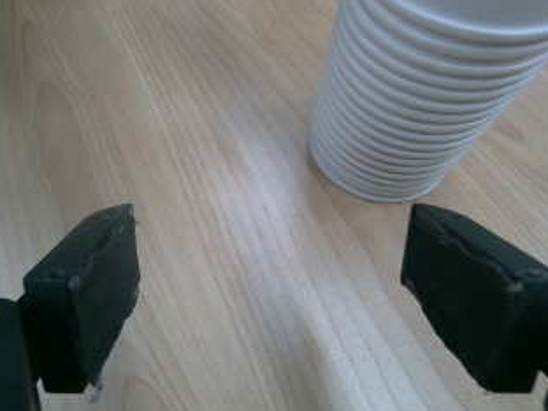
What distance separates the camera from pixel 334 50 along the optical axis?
5.83 inches

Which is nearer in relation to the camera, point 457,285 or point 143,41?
point 457,285

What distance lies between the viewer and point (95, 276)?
0.226ft

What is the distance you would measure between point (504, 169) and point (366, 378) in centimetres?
12.9

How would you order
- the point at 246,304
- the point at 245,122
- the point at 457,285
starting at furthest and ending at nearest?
the point at 245,122 > the point at 246,304 > the point at 457,285

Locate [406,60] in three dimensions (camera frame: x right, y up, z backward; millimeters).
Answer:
(40, 45, -121)

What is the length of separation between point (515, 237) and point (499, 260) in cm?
13.4

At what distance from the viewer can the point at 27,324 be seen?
0.06 m

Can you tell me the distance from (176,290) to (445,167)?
0.421 feet

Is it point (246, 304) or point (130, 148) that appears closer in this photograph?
point (246, 304)

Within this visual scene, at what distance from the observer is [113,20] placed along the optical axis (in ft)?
0.78

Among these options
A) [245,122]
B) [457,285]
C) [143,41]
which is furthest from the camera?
[143,41]

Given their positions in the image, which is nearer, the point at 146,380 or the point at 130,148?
the point at 146,380

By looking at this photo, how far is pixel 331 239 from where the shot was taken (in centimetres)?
17.8

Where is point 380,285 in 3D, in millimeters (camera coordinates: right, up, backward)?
(46, -35, -170)

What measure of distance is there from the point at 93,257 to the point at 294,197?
0.414ft

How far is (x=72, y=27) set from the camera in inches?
9.21

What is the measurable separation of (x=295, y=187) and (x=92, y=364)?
0.14 meters

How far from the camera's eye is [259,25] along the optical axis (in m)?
0.24

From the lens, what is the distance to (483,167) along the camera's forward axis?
0.20 m

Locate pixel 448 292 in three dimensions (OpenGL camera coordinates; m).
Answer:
(0.037, -0.018, -0.084)

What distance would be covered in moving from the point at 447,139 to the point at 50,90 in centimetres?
20.7

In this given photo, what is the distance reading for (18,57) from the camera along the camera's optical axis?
220 millimetres
